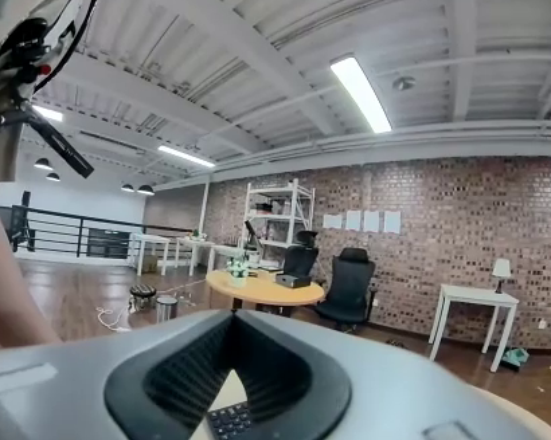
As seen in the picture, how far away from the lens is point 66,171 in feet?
10.831

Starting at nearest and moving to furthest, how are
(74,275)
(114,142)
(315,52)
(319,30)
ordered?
(319,30) → (315,52) → (74,275) → (114,142)

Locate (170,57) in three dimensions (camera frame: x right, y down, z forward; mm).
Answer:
(-1089, -1815, 1624)

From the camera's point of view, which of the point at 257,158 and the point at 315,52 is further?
the point at 257,158

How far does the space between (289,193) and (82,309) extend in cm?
321.3

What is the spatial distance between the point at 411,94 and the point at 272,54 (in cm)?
172.4

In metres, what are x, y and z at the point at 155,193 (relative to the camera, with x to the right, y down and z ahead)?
(-3.605, -0.783, 5.344)

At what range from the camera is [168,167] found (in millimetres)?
4817

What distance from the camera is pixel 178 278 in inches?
138.89

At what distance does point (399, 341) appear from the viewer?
2.184 m

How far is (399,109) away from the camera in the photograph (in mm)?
2330

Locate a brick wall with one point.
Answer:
[499, 235]

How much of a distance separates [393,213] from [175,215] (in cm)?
488.9

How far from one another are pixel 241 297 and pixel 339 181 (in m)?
2.536

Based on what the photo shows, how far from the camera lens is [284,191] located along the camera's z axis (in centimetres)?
305.5

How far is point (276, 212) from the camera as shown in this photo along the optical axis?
3.593 m

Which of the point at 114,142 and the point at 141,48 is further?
the point at 114,142

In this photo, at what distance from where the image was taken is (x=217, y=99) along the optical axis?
2512mm
